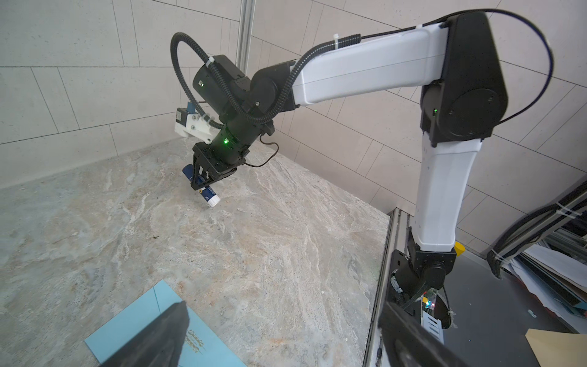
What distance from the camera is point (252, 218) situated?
51.9 centimetres

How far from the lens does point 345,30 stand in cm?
59.9

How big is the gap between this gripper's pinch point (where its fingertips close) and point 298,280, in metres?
0.353

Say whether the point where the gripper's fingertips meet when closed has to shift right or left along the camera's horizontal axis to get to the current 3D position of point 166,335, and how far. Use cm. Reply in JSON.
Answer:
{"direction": "left", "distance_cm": 4.4}

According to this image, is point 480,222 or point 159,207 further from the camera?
point 480,222

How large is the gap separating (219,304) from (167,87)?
0.588 metres

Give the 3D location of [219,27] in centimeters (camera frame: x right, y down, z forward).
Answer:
(-20.3, -50.1, 65.4)

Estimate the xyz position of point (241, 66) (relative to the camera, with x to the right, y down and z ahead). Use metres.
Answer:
(-0.158, -0.459, 0.779)

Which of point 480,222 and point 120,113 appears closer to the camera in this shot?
point 120,113

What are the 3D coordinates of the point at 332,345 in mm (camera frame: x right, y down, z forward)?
(86, 243, 355)

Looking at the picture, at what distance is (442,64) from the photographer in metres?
0.234

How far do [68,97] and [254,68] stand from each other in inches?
21.67

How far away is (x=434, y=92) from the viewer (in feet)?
0.861

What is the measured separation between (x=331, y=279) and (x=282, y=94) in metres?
0.362

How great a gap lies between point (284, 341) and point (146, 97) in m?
0.661

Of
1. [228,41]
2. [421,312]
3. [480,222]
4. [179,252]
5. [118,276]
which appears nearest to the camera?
[118,276]

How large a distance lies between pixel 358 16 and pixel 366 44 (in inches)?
17.76

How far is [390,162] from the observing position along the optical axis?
0.678 meters

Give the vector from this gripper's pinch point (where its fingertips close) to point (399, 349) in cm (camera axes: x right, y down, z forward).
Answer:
(4.8, 0.7, -1.1)

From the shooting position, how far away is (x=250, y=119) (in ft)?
1.066

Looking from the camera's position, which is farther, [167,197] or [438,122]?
[167,197]

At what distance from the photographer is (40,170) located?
45.7 cm

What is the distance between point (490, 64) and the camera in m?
0.213

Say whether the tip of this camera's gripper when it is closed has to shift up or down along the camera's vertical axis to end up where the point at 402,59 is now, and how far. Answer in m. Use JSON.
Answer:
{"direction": "up", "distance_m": 0.201}

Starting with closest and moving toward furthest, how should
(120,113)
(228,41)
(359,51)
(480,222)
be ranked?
(359,51)
(120,113)
(480,222)
(228,41)

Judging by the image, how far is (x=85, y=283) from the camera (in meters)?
0.326

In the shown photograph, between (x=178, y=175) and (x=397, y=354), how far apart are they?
1.945 ft
